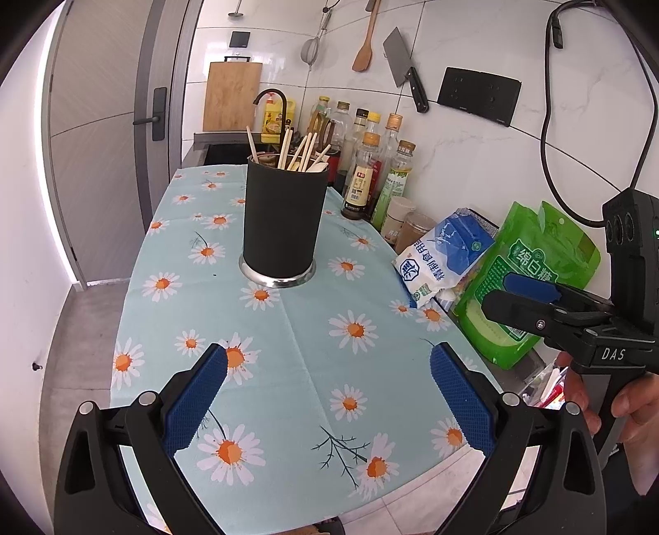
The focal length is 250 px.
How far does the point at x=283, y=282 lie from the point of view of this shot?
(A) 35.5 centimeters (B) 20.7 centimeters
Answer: (A)
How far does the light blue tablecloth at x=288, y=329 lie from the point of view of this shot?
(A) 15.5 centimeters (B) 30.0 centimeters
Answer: (B)
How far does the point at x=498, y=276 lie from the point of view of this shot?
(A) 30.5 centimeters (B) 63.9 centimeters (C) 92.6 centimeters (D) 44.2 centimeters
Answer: (A)
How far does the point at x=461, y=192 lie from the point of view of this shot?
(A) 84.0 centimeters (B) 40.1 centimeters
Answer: (B)
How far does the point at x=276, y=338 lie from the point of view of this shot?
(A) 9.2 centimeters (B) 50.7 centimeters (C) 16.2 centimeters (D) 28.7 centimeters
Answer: (D)
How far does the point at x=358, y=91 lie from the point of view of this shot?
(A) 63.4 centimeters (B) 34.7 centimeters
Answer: (A)
